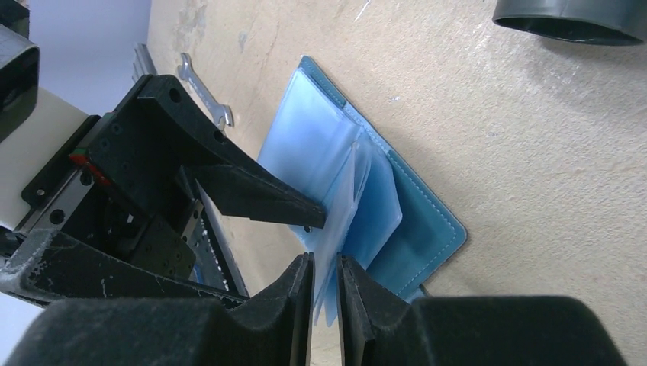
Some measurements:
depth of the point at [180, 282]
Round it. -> ~15 cm
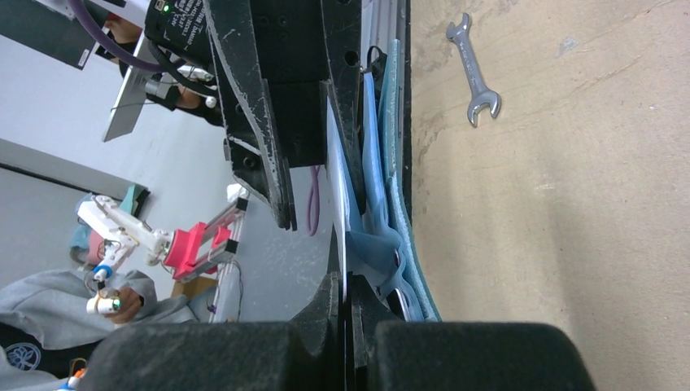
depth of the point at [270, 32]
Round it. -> ~18 cm
